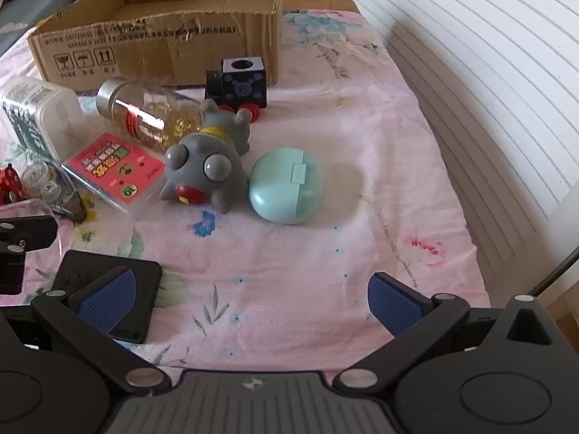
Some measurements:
the mint case grasp width: 4.8 centimeters
distance camera to the black block toy at (238, 84): 27.5 centimeters
direct distance the grey toy at (207, 167)–the open cardboard box at (163, 36): 15.0 centimeters
